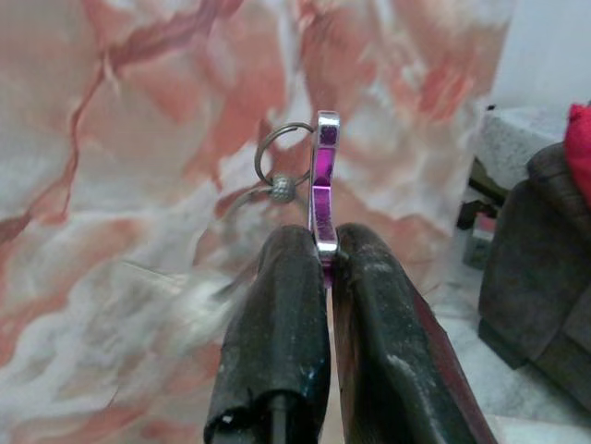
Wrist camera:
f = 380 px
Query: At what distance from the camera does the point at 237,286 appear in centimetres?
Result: It's roughly 20.9 cm from the lens.
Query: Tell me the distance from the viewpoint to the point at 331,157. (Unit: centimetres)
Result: The depth is 12.2 cm.
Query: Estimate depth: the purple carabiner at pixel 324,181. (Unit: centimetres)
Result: About 12.6 cm from the camera.
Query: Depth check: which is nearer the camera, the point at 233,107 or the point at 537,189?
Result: The point at 233,107 is closer.
